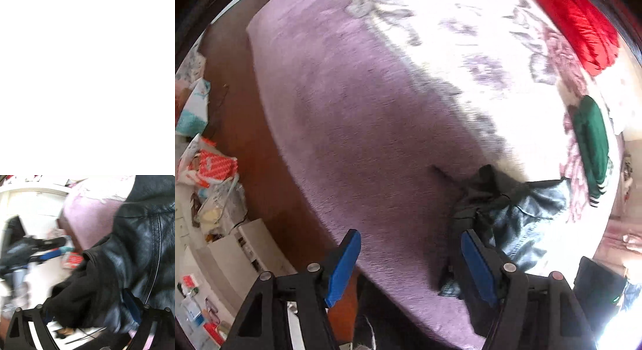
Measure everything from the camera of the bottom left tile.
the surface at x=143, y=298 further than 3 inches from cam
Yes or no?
yes
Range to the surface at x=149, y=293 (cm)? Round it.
Depth: 11 centimetres.
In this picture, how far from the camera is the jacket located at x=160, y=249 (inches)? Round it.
Close to 4 inches.
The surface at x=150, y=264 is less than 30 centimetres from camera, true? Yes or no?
yes
